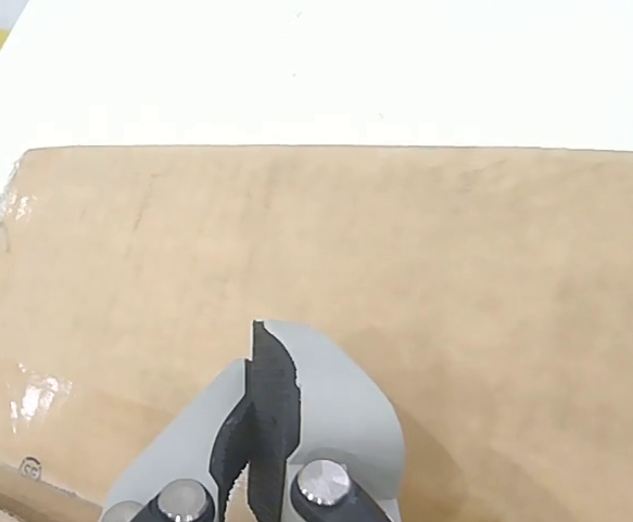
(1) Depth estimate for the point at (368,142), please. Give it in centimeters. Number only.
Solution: 34.1
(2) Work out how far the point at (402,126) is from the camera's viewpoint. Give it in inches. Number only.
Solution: 13.3
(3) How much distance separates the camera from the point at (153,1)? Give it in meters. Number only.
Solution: 0.485
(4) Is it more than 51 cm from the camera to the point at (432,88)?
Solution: no
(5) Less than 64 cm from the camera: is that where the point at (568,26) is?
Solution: yes
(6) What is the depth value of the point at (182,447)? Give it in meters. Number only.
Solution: 0.093
